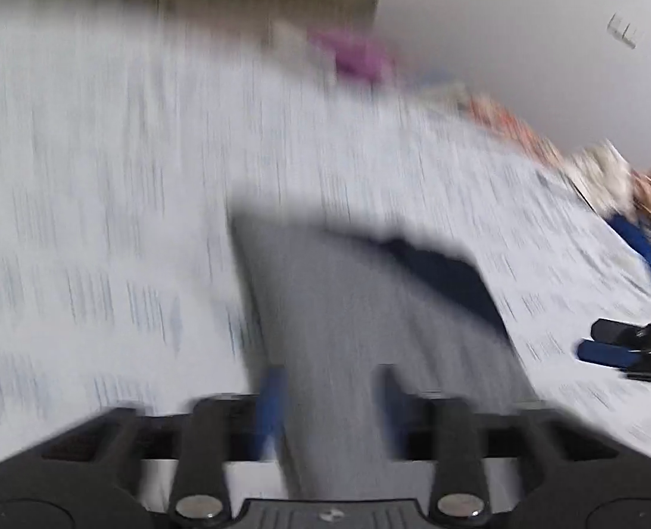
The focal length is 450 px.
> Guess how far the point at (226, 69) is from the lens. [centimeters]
56.9 centimeters.
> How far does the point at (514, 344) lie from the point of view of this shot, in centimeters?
38.4 centimeters.
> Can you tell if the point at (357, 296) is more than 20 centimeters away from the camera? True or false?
True.
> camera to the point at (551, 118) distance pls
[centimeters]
183.0 centimeters.
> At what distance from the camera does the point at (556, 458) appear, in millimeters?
66 millimeters.
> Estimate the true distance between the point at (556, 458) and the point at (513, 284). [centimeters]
43.6 centimeters.
